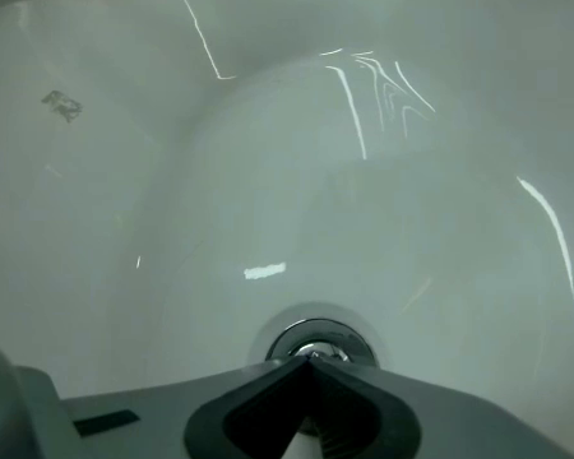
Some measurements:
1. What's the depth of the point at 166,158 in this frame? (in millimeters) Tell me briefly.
The range from the camera to the point at 166,158 is 347 mm.
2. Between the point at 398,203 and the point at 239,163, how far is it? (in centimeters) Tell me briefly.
The Euclidean distance from the point at 239,163 to the point at 398,203 measures 24.1 cm.
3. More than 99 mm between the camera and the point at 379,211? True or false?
True
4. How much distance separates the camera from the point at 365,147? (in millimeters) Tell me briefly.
The range from the camera to the point at 365,147 is 258 mm.
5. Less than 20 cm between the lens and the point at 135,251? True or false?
False
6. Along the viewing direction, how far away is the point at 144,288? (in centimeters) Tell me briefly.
Measured from the camera, the point at 144,288 is 27.1 cm away.
